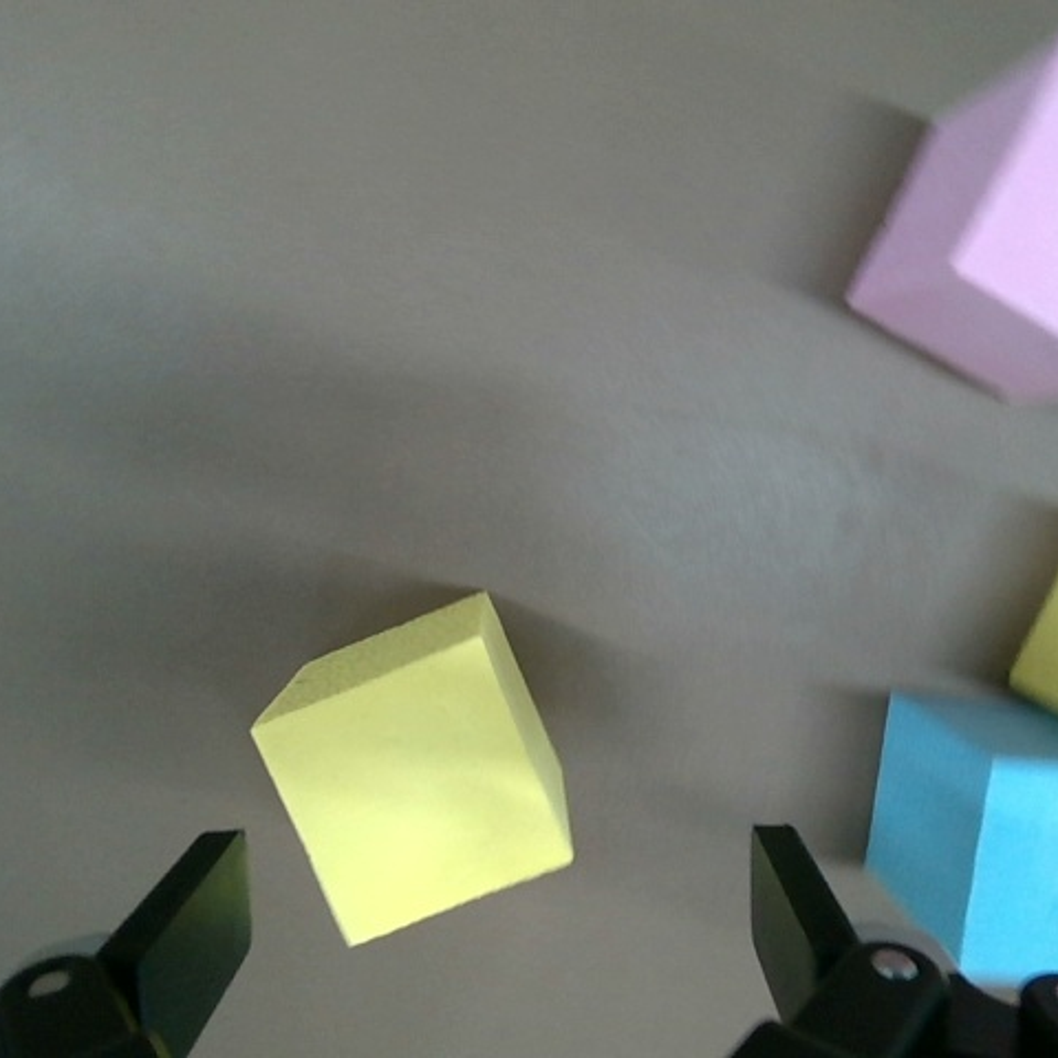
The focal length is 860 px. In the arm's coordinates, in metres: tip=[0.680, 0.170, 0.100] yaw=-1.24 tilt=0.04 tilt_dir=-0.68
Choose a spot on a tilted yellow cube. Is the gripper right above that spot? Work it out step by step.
Tilted yellow cube: pixel (415, 770)
Spot straight below the gripper: (504, 761)
Gap right in the picture ≈ -0.022 m
Gap up in the picture ≈ -0.002 m
Picture right, in the arm's axes = (cos(yaw), sin(yaw)) = (cos(-1.24), sin(-1.24)) = (0.325, -0.946)
Picture up, in the arm's axes = (-sin(yaw), cos(yaw)) = (0.946, 0.325)
Move = gap right * picture right + gap up * picture up = -0.022 * (0.325, -0.946) + (-0.002) * (0.946, 0.325) = (-0.009, 0.020) m
Target = tip + move = (0.680, 0.170) + (-0.009, 0.020) = (0.671, 0.190) m
Distance to move = sqrt((-0.009)^2 + 0.020^2) = 0.022 m
Lined up (within 0.02 m)? 0.022 >= 0.02, so no
